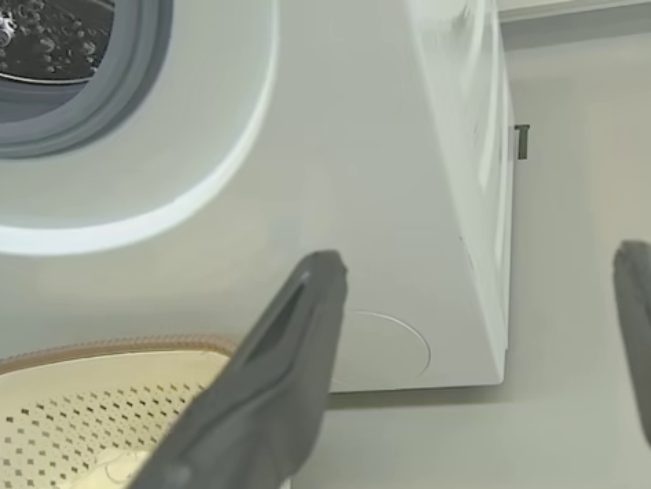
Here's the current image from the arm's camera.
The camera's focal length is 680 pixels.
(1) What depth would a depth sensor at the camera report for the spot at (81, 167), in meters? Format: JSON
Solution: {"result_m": 0.521}
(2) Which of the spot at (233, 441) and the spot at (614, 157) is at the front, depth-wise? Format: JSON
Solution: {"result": "spot at (233, 441)"}
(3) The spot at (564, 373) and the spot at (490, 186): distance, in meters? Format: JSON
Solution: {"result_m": 0.175}
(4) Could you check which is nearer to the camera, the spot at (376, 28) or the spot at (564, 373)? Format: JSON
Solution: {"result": "spot at (376, 28)"}
